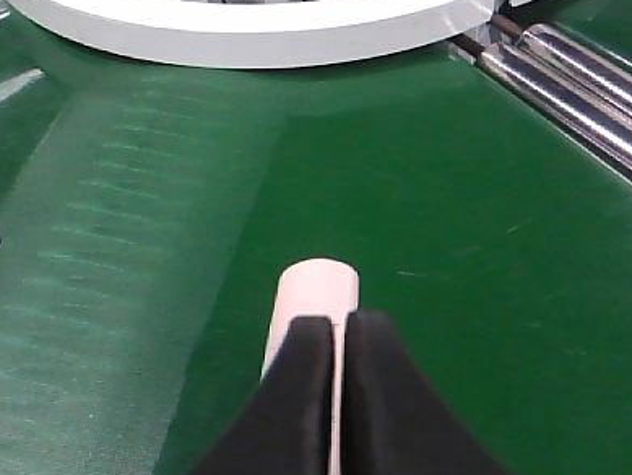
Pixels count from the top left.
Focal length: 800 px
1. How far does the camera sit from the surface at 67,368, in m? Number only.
0.414
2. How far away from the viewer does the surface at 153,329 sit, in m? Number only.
0.428
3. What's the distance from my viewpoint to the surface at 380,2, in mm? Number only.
582
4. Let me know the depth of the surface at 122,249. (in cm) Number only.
46.9
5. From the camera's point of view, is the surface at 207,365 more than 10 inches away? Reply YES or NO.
YES.
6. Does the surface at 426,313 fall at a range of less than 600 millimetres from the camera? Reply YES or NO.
YES.
